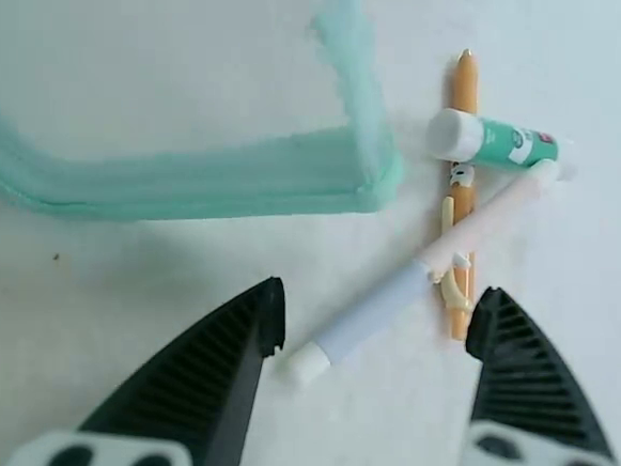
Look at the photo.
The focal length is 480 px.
Tell me the distance between pixel (384, 44) and pixel (567, 355). Measure in centimetres. Round it. Write numbers in words.
Answer: seventeen centimetres
I need the depth offset of pixel (114, 259) relative to pixel (24, 463), please. Measure in centimetres. Round it. Write numbers in words.
Answer: ten centimetres
Say which is more distant from the camera: pixel (384, 44) or pixel (405, 208).
Answer: pixel (384, 44)
